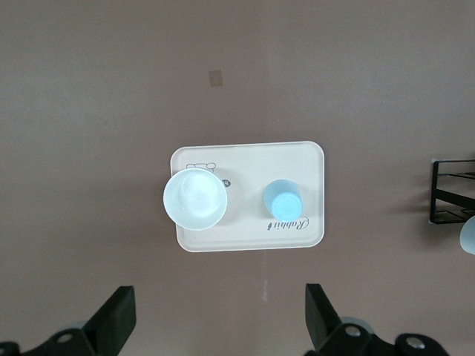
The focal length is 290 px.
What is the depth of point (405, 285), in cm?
61.8
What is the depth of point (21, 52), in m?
0.55
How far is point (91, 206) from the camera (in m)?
0.60
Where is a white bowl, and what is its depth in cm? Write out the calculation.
Location: (194, 199)
Edges: (163, 199), (227, 199)
Size in the image = 227 − 163 = 64 px
Actual size ≈ 12.0 cm
Depth = focal length × actual size ÷ size in the image = 290 × 12.0 ÷ 64 = 54.4 cm
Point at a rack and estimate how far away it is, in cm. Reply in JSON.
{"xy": [452, 195], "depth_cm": 52.4}
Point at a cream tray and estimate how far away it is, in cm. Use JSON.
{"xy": [297, 153], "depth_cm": 57.3}
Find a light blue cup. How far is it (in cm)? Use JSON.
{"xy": [283, 201], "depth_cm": 50.3}
